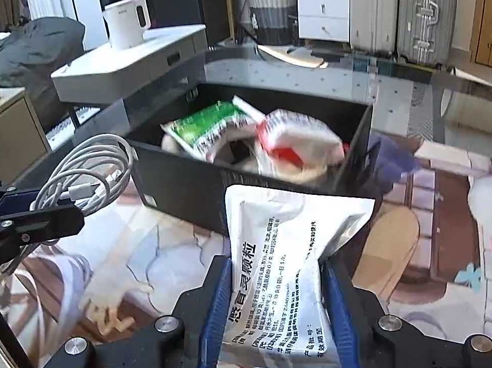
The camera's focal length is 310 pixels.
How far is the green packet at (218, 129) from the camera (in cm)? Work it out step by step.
Physical size ≈ 6.5 cm
Endpoints: (181, 145), (251, 116)
Size in pixels = √((251 − 181)² + (145 − 116)²) = 76 px
Depth = focal length × physical size ÷ size in pixels = 310 × 6.5 ÷ 76 = 26.5 cm
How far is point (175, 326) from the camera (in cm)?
7.7
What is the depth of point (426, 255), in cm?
21.9
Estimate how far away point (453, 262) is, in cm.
21.1
